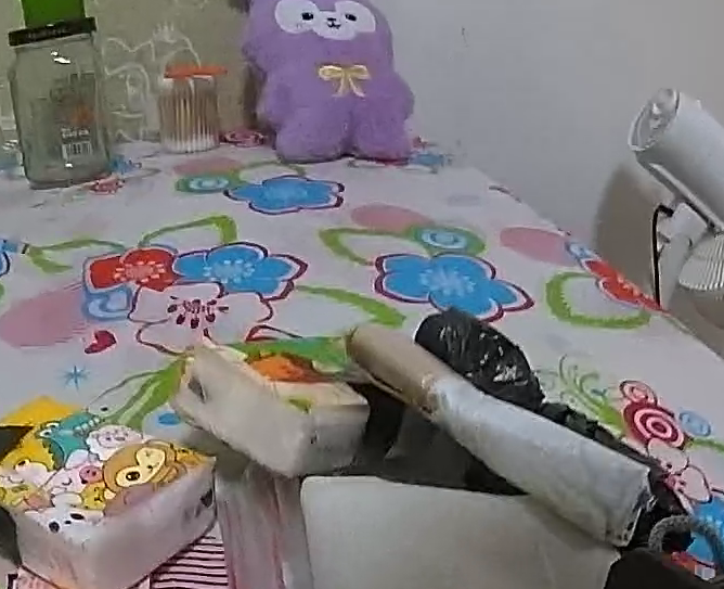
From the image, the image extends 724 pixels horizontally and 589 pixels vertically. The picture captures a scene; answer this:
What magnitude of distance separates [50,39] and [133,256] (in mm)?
236

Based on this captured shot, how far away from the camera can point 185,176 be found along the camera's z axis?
0.525 metres

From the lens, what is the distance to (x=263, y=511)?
0.183m

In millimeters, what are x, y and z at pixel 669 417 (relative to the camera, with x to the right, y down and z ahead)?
(130, 42, 257)

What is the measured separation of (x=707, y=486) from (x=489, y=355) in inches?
4.05

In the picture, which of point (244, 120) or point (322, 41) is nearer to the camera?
point (322, 41)

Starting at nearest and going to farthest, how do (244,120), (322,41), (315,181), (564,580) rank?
(564,580)
(315,181)
(322,41)
(244,120)

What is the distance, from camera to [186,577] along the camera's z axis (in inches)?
6.45

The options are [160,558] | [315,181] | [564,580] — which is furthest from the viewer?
[315,181]

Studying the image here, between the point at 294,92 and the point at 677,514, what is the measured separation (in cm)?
47.0

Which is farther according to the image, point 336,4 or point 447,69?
point 447,69

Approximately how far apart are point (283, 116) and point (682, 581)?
523mm

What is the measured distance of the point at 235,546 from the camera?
0.574ft

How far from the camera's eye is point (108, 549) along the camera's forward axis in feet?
0.464

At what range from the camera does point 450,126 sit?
75.4cm

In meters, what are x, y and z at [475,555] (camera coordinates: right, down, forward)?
(0.026, 0.055, 0.137)

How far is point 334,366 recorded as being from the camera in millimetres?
207

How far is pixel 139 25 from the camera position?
2.004 ft

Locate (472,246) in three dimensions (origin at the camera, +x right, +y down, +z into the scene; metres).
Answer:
(0.067, -0.031, 0.403)

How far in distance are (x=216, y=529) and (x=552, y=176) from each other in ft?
2.403

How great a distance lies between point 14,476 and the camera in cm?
15.7

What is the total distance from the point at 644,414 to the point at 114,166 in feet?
1.524

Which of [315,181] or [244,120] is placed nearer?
[315,181]
